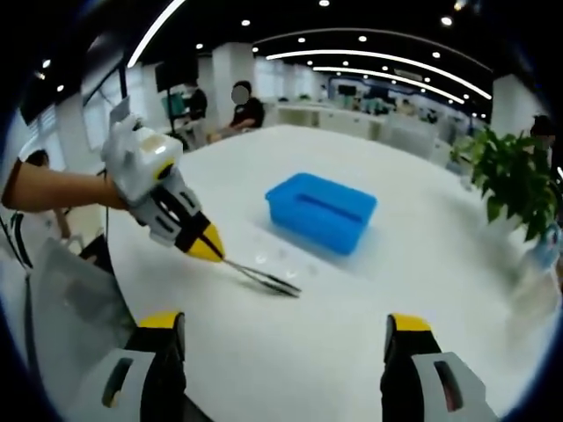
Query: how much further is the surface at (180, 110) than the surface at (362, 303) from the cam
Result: 41.9 inches
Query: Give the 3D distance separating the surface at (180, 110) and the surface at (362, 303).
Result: 74.0 inches
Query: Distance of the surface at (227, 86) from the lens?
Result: 108.7 inches
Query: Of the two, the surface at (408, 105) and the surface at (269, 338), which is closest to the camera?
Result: the surface at (269, 338)
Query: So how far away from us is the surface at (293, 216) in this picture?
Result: 11.9 inches
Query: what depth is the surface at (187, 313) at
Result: 7.9 inches
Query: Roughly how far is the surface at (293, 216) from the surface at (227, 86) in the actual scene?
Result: 148.6 inches
